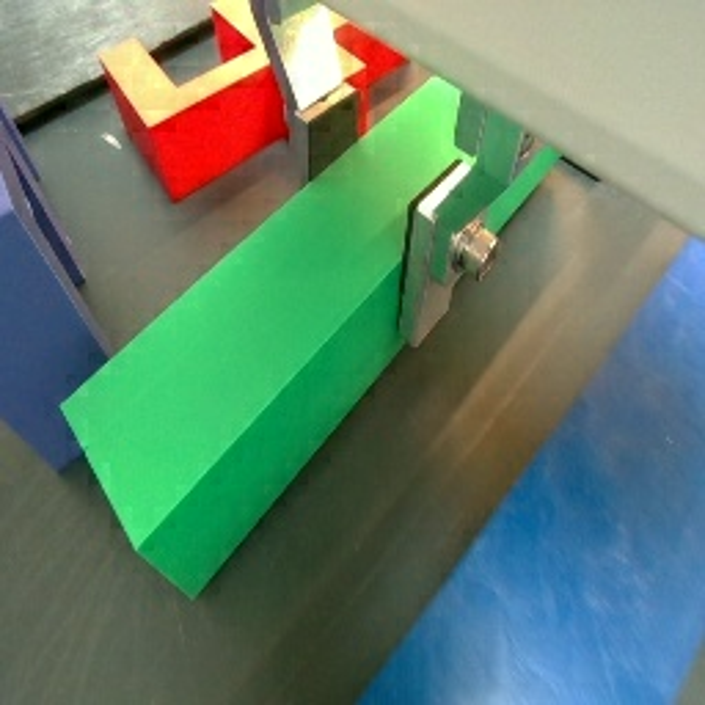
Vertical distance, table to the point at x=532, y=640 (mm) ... 37
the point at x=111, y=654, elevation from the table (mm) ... 0
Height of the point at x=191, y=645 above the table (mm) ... 0
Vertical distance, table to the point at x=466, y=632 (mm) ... 37
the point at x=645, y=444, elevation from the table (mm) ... 37
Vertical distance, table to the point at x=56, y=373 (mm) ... 29
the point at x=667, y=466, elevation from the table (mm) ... 37
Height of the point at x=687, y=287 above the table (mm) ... 37
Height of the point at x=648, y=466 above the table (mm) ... 37
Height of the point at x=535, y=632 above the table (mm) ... 37
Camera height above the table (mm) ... 127
